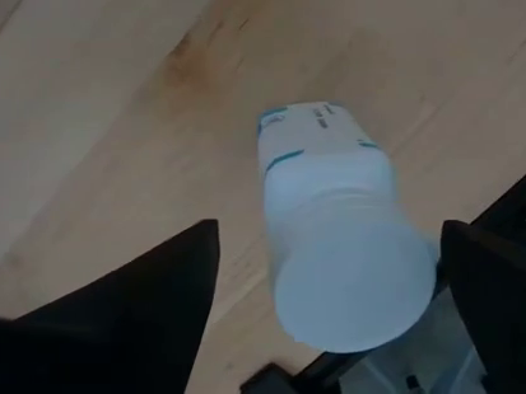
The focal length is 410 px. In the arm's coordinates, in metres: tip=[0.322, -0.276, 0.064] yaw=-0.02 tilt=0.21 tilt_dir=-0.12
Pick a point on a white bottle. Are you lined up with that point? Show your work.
White bottle: at (333, 235)
Spot straight below the gripper: (335, 240)
Gap right in the image ≈ -0.004 m
Gap up in the image ≈ 0.010 m
Image right, in the arm's axes = (cos(yaw), sin(yaw)) = (cos(-0.02), sin(-0.02)) = (1.000, -0.020)
Image up, in the arm's axes = (-sin(yaw), cos(yaw)) = (0.020, 1.000)
Move = gap right × image right + gap up × image up = -0.004 × (1.000, -0.020) + 0.010 × (0.020, 1.000) = (-0.004, 0.010) m
New position = tip + move = (0.322, -0.276) + (-0.004, 0.010) = (0.318, -0.266) m
Length of the move = √((-0.004)² + 0.010²) = 0.011 m
Lined up (within 0.02 m)? 0.011 < 0.02, so yes
